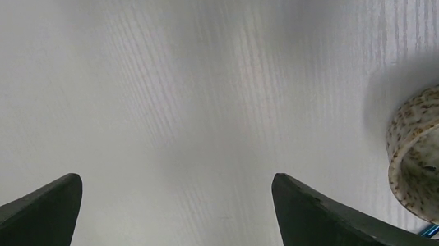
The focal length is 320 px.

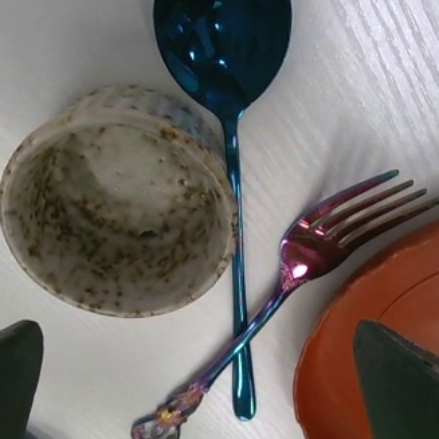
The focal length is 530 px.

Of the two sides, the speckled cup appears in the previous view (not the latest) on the right.
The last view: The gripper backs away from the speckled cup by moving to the right.
